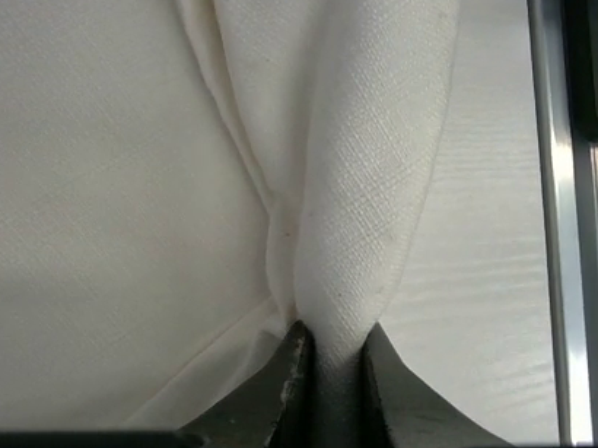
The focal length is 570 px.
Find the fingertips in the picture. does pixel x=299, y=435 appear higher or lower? Lower
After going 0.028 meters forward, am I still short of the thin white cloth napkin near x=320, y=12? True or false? True
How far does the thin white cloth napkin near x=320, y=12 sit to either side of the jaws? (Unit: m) Left 0.003 meters
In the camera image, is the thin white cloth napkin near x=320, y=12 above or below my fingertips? Above
